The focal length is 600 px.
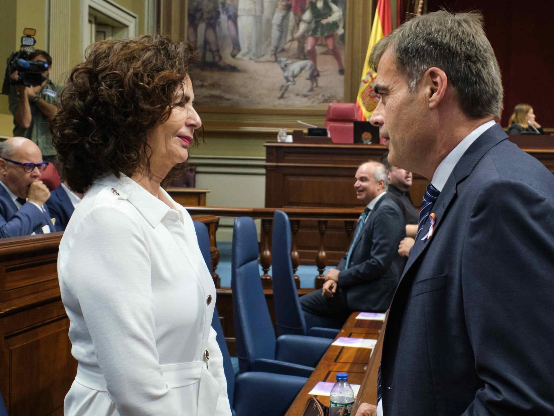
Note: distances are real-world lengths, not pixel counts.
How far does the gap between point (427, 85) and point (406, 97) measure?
5cm

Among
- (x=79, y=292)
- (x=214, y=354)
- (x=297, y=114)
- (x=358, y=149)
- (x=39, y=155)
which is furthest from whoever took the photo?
(x=297, y=114)

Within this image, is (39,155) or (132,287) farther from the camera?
(39,155)

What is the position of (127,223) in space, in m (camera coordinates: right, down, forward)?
(-0.28, 0.03, 1.11)

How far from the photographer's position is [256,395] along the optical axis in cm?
218

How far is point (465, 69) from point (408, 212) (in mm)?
3353

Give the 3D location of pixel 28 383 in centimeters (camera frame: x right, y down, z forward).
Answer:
(-84, 60, 204)

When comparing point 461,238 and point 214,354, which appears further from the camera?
point 214,354

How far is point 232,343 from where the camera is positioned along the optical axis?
417 centimetres

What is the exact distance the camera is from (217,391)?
1301 millimetres

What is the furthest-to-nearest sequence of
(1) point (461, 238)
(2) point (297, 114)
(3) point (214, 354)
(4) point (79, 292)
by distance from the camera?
1. (2) point (297, 114)
2. (3) point (214, 354)
3. (4) point (79, 292)
4. (1) point (461, 238)

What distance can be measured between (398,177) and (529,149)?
10.1ft

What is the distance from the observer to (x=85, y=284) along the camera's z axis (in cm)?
108

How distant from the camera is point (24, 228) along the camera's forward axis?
300cm

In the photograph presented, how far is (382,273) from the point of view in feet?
12.0

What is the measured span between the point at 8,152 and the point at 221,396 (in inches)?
94.8

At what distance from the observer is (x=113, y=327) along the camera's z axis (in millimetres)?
1066

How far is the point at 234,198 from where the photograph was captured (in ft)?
30.5

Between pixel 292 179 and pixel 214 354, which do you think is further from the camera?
pixel 292 179

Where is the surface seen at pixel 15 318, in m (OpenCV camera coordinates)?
(-0.86, 0.36, 2.00)

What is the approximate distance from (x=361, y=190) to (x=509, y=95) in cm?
745

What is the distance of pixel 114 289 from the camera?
1072 millimetres

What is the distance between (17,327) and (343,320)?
239 cm
